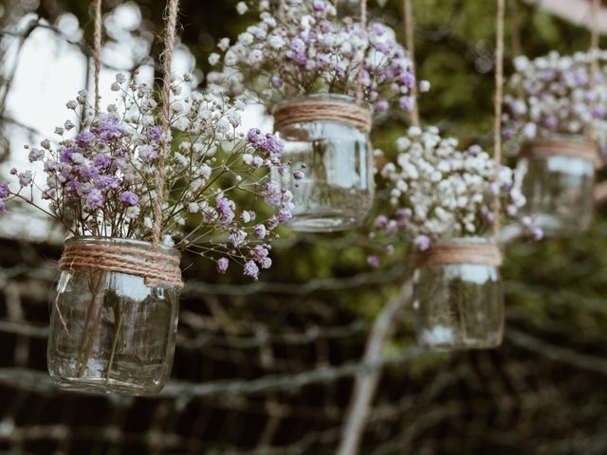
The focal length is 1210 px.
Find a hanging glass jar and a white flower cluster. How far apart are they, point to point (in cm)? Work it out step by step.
Hanging glass jar: at (114, 317), depth ≈ 72.9 cm
White flower cluster: at (191, 169), depth ≈ 77.5 cm
Difference in the image plane ≈ 10.1 cm
Depth difference = 77.5 − 72.9 = 4.6 cm
Straight-line distance = √(difference in the image plane² + depth difference²) = √(10.1² + 4.6²) = 11.1 cm
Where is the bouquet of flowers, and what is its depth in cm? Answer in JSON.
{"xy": [443, 190], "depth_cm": 101.2}
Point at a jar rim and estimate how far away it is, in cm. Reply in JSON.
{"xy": [121, 243], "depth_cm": 72.7}
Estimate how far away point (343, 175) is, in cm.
89.9
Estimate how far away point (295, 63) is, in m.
0.892
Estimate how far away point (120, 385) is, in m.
0.731
